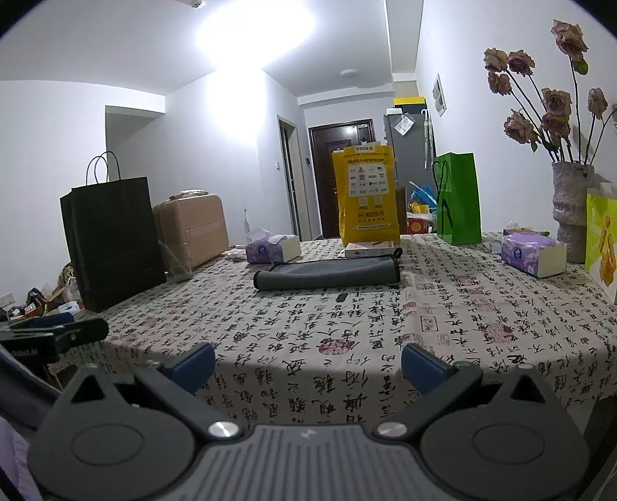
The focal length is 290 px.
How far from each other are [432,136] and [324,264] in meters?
3.019

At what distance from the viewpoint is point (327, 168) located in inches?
192.82

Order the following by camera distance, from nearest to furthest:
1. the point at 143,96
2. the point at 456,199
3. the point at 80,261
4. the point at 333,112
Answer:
1. the point at 80,261
2. the point at 456,199
3. the point at 143,96
4. the point at 333,112

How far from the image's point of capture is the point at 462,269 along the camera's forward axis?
54.2 centimetres

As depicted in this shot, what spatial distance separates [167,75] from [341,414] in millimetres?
3896

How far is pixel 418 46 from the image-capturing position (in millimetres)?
2244

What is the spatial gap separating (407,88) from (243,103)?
2238 mm

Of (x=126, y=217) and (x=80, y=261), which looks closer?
(x=80, y=261)

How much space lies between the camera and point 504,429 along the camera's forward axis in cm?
4.7

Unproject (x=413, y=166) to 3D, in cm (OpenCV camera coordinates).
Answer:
(120.3, -130.7, 301.9)

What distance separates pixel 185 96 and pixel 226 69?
2.196 feet

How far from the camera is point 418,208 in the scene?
8.575 ft

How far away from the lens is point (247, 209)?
3219 mm

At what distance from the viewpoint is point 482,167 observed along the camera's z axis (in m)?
1.387

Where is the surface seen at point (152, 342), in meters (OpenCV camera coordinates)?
(-0.258, 0.104, 0.410)

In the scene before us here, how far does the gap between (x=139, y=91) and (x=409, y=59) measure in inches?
136.15

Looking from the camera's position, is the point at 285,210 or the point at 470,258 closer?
the point at 470,258

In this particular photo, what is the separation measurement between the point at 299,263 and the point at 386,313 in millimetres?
340

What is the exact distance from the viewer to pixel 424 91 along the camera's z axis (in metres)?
2.711

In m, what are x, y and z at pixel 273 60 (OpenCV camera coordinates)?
(-0.456, -2.746, 2.825)

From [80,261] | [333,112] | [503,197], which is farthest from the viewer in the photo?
[333,112]

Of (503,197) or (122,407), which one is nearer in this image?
(122,407)

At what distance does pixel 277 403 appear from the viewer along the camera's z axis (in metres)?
0.326
